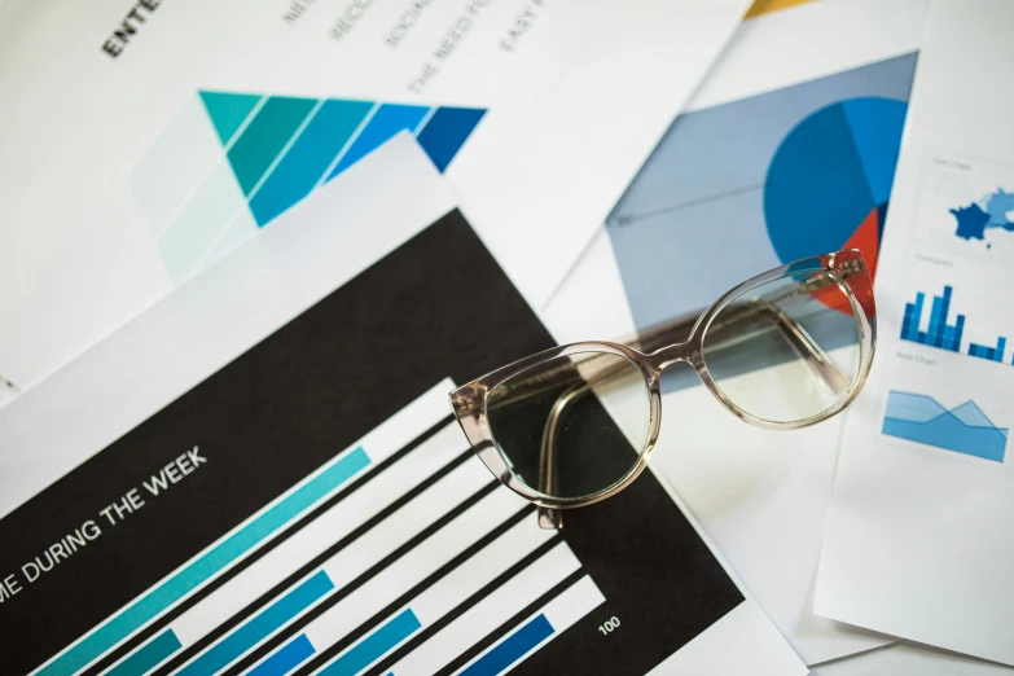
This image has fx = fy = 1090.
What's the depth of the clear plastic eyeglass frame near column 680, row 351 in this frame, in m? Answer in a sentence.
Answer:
From where the picture was taken, the clear plastic eyeglass frame near column 680, row 351 is about 0.356 m away.
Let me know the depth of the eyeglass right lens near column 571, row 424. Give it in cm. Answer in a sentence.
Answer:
Along the camera's viewing axis, the eyeglass right lens near column 571, row 424 is 35.6 cm out.
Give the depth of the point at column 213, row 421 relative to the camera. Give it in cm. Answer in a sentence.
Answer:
From the viewpoint of this photo, the point at column 213, row 421 is 35.9 cm away.
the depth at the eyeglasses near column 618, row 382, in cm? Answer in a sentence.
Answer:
The distance from the camera to the eyeglasses near column 618, row 382 is 35.9 cm.
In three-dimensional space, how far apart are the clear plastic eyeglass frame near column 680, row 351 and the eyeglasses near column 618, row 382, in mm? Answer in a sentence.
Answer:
The distance separating the clear plastic eyeglass frame near column 680, row 351 and the eyeglasses near column 618, row 382 is roughly 23 mm.
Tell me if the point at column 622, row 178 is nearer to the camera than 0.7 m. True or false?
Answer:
true
